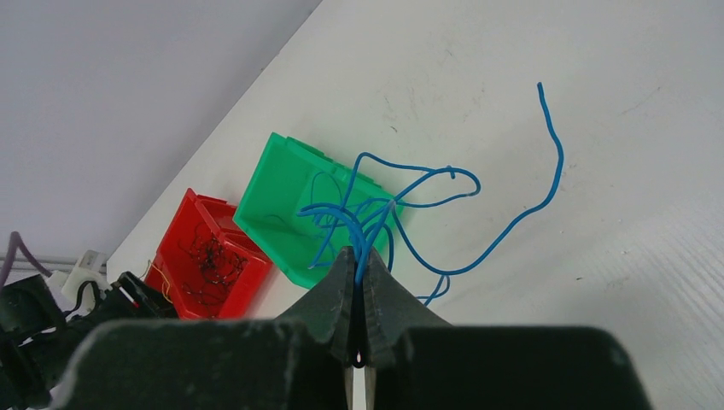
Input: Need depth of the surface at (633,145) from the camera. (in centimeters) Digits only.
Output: 27.6
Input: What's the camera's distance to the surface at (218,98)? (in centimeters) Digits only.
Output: 66.4
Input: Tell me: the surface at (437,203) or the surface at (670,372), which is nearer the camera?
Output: surface at (670,372)
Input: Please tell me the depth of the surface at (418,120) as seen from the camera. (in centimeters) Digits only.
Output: 40.5
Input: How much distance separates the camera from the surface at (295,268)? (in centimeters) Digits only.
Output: 37.3
